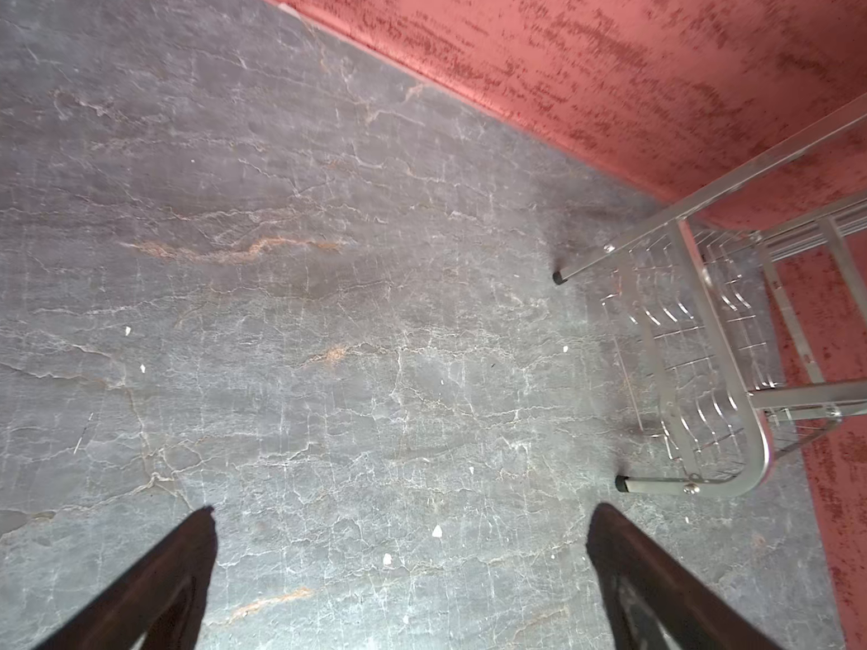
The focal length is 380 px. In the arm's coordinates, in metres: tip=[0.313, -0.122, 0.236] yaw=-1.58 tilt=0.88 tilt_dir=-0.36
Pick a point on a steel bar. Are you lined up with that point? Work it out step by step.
Steel bar: at (781, 155)
Going straight down, the gripper lands at: (291, 478)
Offset right in the picture ≈ 0.294 m
Offset up in the picture ≈ 0.205 m
Picture right, in the arm's axes = (cos(yaw), sin(yaw)) = (cos(-1.58), sin(-1.58)) = (-0.009, -1.000)
Picture up, in the arm's axes = (-sin(yaw), cos(yaw)) = (1.000, -0.009)
Move = offset right × picture right + offset up × picture up = 0.294 × (-0.009, -1.000) + 0.205 × (1.000, -0.009) = (0.202, -0.296) m
New position = tip + move = (0.313, -0.122) + (0.202, -0.296) = (0.515, -0.418) m
Length of the move = √(0.202² + (-0.296)²) = 0.358 m
Lined up (within 0.02 m)? 0.358 ≥ 0.02, so no
